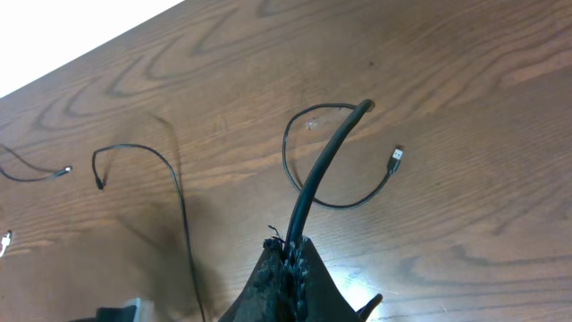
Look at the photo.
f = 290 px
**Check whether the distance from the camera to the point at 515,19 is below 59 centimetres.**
Yep.

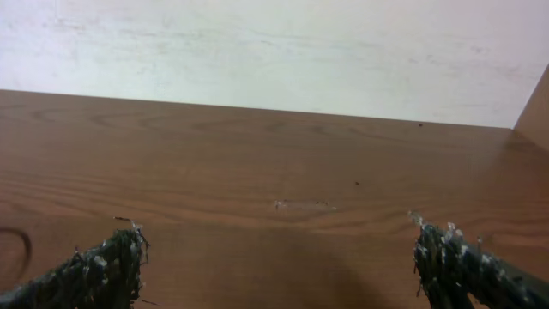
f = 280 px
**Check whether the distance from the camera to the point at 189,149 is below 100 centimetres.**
Yep.

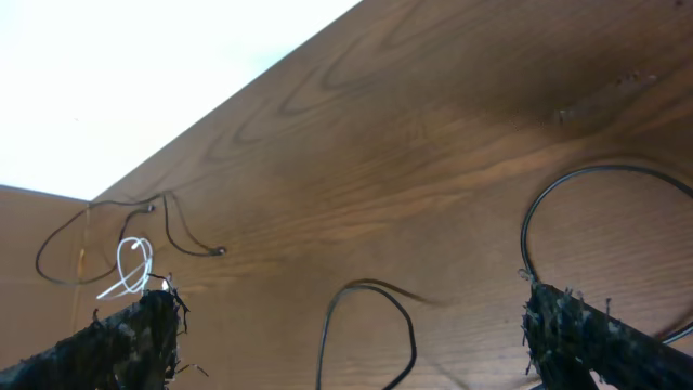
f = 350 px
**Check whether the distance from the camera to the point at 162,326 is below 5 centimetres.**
Nope.

